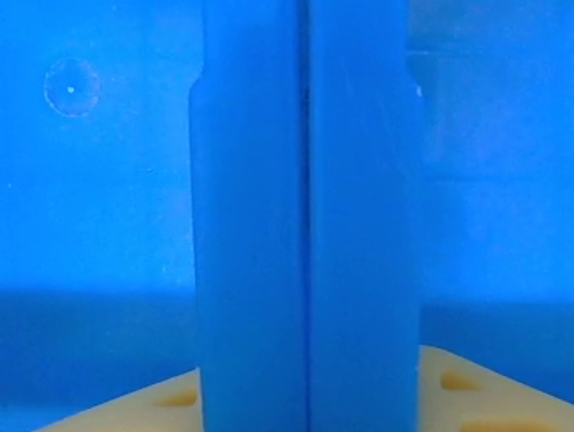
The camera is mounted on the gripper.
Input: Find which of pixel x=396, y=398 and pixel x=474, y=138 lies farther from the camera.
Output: pixel x=474, y=138
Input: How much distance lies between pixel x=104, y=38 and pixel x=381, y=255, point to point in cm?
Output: 13.5 cm
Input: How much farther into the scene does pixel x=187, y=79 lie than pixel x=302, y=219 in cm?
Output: 10.6 cm
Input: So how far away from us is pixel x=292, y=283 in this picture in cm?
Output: 6.6 cm
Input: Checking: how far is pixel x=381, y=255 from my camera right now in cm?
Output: 6.4 cm
